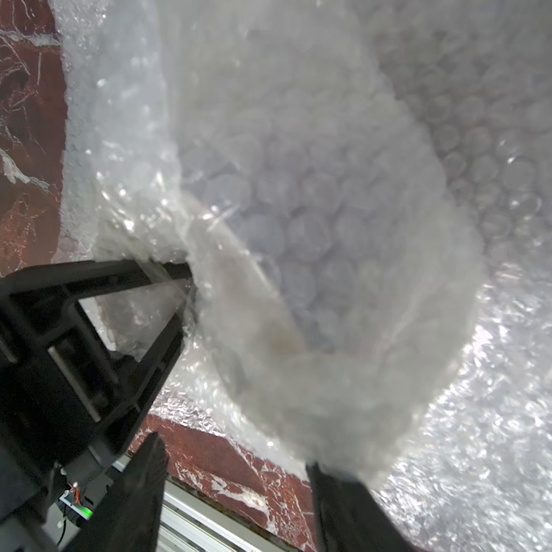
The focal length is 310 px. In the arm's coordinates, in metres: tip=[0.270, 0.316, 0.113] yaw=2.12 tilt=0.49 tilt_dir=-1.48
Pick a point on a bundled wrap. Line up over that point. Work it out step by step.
Bundled wrap: at (520, 431)
Going straight down, the gripper lands at: (314, 322)
Error right in the picture ≈ 0.102 m
Error up in the picture ≈ -0.032 m
Picture right, in the arm's axes = (cos(yaw), sin(yaw)) = (cos(2.12), sin(2.12)) = (-0.522, 0.853)
Picture up, in the arm's axes = (-sin(yaw), cos(yaw)) = (-0.853, -0.522)
Move = error right × picture right + error up × picture up = 0.102 × (-0.522, 0.853) + (-0.032) × (-0.853, -0.522) = (-0.026, 0.104) m
New position = tip + move = (0.270, 0.316) + (-0.026, 0.104) = (0.244, 0.420) m
Distance to move = √((-0.026)² + 0.104²) = 0.107 m
Lined up before the move (within 0.02 m)? 0.107 ≥ 0.02, so no
